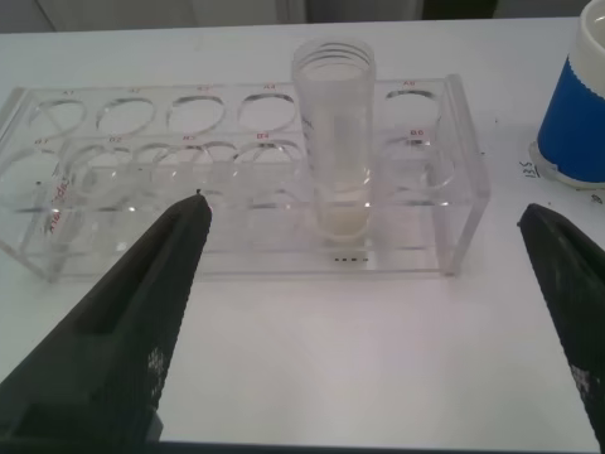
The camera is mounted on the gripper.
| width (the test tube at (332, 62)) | 0.027 m |
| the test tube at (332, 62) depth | 0.147 m |
